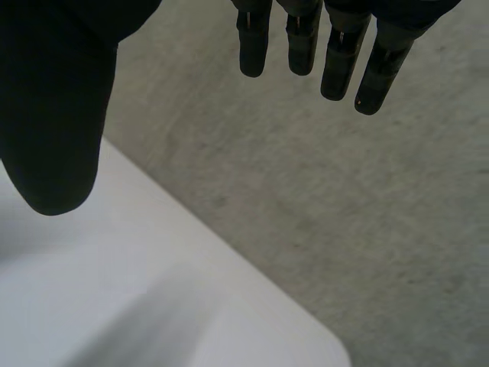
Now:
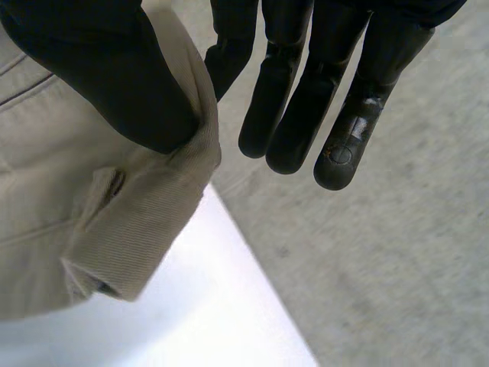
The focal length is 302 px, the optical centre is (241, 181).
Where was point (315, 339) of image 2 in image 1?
[274, 270]
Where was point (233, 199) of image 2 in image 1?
[156, 168]
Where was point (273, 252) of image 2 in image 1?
[211, 205]
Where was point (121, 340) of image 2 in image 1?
[60, 320]
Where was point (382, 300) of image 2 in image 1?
[319, 211]
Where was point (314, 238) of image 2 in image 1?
[244, 178]
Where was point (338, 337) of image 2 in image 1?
[293, 260]
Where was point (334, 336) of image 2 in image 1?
[289, 261]
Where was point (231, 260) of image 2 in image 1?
[170, 223]
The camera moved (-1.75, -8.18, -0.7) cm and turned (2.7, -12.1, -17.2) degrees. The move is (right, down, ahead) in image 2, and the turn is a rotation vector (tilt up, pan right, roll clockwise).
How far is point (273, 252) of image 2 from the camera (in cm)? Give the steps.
Match in image 1: (211, 205)
Lens distortion: small
With the camera's turn undone = (211, 205) rotated by (-2.7, 12.1, 17.2) degrees = (266, 219)
Shift in y = 219 − 252 = -33 px
Pixels from centre = 219 − 181 = 38 px
Depth = (focal length × move down − pixels from centre × move ahead) ÷ shift = (302 × (-8.18) − 38 × (-0.7)) ÷ (-33) = (-2470.36 − (-26.6)) ÷ (-33) = -2443.76 ÷ (-33) = 74.1 cm
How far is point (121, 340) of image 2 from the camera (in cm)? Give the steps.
Match in image 1: (60, 320)
Lens distortion: small
With the camera's turn undone = (60, 320) rotated by (-2.7, 12.1, 17.2) degrees = (104, 276)
Shift in y = 276 − 340 = -64 px
Pixels from centre = 276 − 181 = 95 px
Depth = (focal length × move down − pixels from centre × move ahead) ÷ shift = (302 × (-8.18) − 95 × (-0.7)) ÷ (-64) = (-2470.36 − (-66.5)) ÷ (-64) = -2403.86 ÷ (-64) = 37.6 cm
